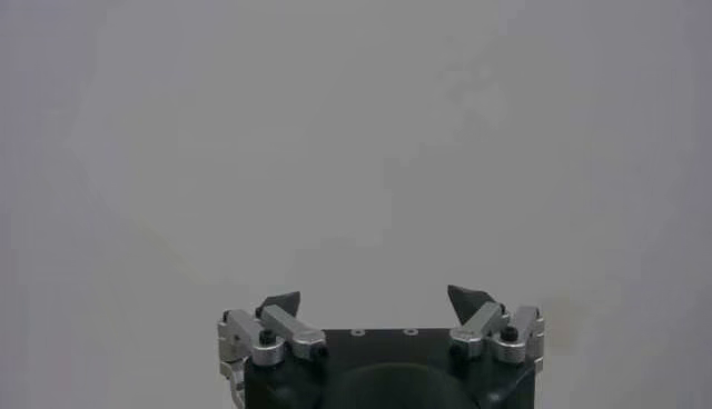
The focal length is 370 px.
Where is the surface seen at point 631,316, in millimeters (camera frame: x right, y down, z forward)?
(369, 142, 491)

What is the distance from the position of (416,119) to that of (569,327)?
36.0 cm

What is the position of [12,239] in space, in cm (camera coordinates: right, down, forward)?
(-51.7, 4.2, 54.3)

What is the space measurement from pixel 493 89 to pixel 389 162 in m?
0.18

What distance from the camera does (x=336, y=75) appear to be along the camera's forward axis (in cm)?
53.3

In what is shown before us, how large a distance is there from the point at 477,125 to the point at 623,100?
8.09 inches

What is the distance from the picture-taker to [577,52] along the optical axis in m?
0.52

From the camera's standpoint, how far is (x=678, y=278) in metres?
0.49

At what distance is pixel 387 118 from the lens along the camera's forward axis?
540mm

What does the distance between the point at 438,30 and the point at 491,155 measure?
0.639ft

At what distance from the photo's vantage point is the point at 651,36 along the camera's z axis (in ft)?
1.67

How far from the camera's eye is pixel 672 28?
19.94 inches

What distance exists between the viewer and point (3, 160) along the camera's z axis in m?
0.54

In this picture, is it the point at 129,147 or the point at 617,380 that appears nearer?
the point at 617,380

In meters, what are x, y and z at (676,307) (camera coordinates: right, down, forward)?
(0.427, 0.129, 0.486)

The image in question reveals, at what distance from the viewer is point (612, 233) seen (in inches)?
19.75

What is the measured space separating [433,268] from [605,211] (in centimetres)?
25.1

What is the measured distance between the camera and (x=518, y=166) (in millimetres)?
522

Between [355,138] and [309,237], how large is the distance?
0.529ft
